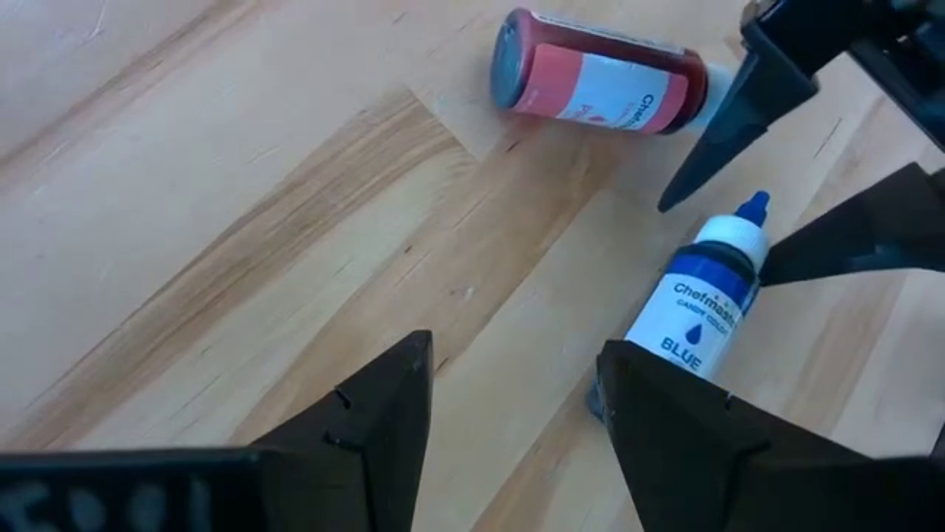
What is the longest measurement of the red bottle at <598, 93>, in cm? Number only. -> 8.5
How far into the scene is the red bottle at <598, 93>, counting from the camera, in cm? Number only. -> 17.1
